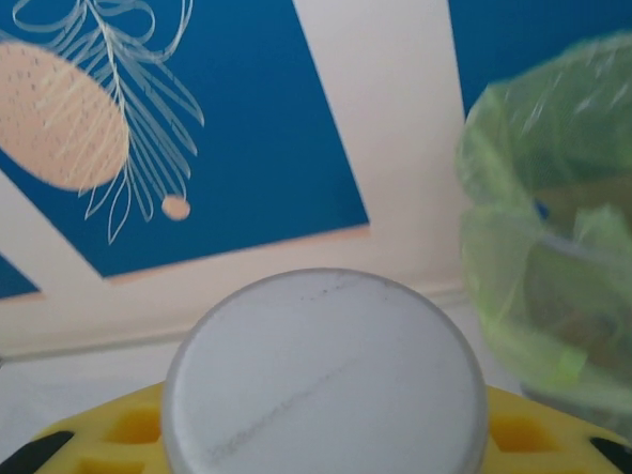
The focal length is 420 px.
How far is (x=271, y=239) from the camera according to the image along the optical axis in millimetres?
541

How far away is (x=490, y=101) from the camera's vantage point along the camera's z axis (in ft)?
1.051

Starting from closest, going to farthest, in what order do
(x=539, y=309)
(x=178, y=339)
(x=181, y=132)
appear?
(x=539, y=309), (x=181, y=132), (x=178, y=339)

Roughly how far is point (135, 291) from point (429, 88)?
0.507m

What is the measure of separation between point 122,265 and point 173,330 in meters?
0.142

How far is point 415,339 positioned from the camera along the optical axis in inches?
2.51

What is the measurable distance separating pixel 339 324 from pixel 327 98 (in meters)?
0.376

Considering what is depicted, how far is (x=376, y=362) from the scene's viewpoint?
6.1 cm

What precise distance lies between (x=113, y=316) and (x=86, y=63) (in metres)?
0.419

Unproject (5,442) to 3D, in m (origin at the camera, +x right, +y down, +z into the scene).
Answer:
(-0.462, 0.306, 0.627)

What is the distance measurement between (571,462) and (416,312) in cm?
2.9

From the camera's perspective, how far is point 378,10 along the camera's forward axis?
0.355 m

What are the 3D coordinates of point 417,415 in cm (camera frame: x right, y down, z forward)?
(1.4, 2.4, 5.5)

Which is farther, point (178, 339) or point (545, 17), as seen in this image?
point (178, 339)

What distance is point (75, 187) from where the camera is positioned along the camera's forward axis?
522mm

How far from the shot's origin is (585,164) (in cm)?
38.9

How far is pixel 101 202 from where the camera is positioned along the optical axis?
53.3 centimetres

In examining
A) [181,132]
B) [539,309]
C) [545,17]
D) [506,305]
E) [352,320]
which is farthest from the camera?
[181,132]

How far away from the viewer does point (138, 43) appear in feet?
1.303

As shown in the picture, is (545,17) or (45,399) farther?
(45,399)

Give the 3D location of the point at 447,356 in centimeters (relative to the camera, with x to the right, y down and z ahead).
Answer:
(1.9, 1.8, 6.2)

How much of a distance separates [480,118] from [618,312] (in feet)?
0.560

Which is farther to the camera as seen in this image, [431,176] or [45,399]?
[45,399]
